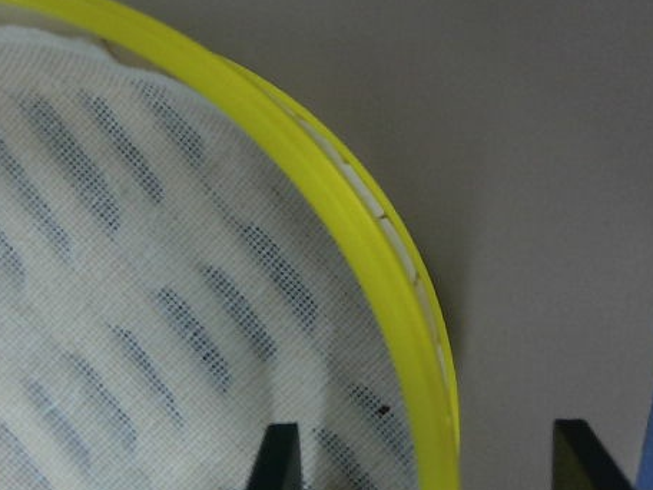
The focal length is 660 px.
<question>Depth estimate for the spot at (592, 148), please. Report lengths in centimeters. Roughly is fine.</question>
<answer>17 centimeters</answer>
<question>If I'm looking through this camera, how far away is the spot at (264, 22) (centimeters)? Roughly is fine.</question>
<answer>18 centimeters</answer>
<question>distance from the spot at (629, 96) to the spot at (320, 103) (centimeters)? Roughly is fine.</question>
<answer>8 centimeters</answer>
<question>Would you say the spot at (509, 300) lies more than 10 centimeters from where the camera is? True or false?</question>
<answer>true</answer>
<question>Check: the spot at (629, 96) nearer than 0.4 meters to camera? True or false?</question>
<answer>true</answer>
